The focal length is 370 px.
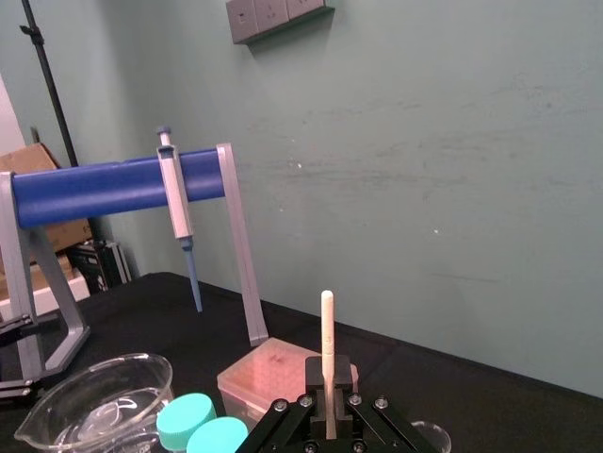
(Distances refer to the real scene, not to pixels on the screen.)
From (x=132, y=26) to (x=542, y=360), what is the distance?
1376 mm

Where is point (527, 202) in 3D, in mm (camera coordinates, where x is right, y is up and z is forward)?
(355, 48, 590)

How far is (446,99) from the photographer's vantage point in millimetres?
624

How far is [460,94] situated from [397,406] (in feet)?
1.615

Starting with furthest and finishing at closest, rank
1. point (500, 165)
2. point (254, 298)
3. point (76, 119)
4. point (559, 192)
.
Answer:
point (76, 119) → point (500, 165) → point (559, 192) → point (254, 298)

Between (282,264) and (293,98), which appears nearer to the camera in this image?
(293,98)

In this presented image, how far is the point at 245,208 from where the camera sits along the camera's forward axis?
104.5 cm

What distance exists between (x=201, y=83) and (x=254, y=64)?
220mm

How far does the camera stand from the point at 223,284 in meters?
1.248

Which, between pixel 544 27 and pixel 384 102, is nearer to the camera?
pixel 544 27

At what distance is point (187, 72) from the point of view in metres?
1.033

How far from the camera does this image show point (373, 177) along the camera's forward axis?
0.756 metres

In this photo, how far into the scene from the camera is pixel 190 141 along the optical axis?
3.674 feet

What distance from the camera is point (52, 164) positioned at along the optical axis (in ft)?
5.224

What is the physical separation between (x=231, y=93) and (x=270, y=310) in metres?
0.603

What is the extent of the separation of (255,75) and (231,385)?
73.6cm

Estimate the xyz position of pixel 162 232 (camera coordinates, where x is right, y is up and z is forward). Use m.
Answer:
(-0.550, 0.000, 1.428)

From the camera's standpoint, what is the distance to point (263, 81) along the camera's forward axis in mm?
867

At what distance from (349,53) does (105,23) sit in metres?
0.994

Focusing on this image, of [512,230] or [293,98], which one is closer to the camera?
[512,230]

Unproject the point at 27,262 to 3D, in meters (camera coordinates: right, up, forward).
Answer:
(-0.348, -0.038, 0.461)

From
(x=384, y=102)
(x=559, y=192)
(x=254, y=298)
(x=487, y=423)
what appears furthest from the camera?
(x=384, y=102)

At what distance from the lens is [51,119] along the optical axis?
1.844 metres
